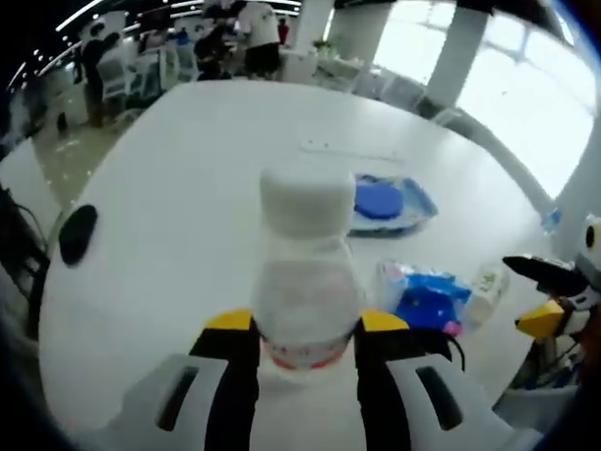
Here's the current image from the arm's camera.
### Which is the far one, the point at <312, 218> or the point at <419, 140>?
the point at <419, 140>

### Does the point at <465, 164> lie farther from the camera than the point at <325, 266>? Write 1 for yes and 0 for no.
1

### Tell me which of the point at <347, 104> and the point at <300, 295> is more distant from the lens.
the point at <347, 104>

